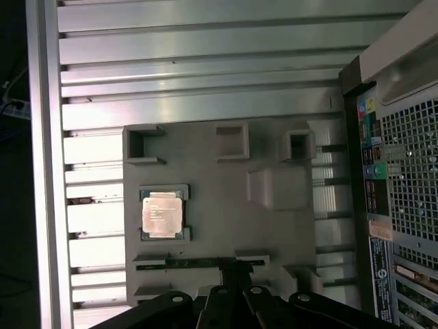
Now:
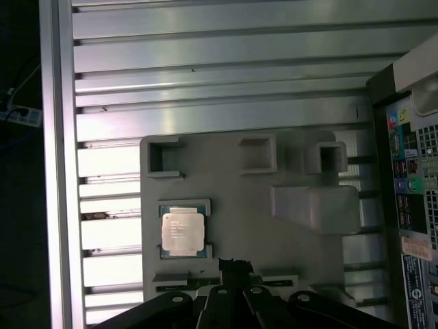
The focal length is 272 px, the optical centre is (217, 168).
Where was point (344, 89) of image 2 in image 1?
[318, 80]
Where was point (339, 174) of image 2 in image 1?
[312, 161]
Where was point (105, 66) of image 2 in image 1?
[90, 58]
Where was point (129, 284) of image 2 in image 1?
[112, 265]
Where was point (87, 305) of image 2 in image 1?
[73, 284]
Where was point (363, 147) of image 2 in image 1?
[335, 135]
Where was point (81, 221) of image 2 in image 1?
[67, 206]
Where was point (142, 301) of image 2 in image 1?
[125, 282]
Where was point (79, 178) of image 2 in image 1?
[65, 165]
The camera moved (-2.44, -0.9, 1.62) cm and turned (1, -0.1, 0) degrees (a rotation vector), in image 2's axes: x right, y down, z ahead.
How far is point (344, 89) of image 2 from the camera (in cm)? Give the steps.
In image 1: (318, 80)
Lens distortion: small
Without the rotation = (318, 80) rotated by (-1, 0.1, 0) degrees = (318, 85)
Disparity in x = 318 - 344 = -26 px
Pixels from centre = 318 - 217 = 101 px
Depth = (focal length × move right - pixels from centre × move ahead) / disparity = (272 × (-2.44) - 101 × 1.62) / (-26) = (-663.68 - 163.62) / (-26) = -827.3 / (-26) = 31.8 cm
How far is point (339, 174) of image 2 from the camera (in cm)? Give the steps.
In image 1: (312, 161)
Lens distortion: small
Without the rotation = (312, 161) rotated by (-1, 0.1, 0) degrees = (313, 166)
Disparity in x = 313 - 339 = -26 px
Pixels from centre = 313 - 217 = 96 px
Depth = (focal length × move right - pixels from centre × move ahead) / disparity = (272 × (-2.44) - 96 × 1.62) / (-26) = (-663.68 - 155.52) / (-26) = -819.2 / (-26) = 31.5 cm
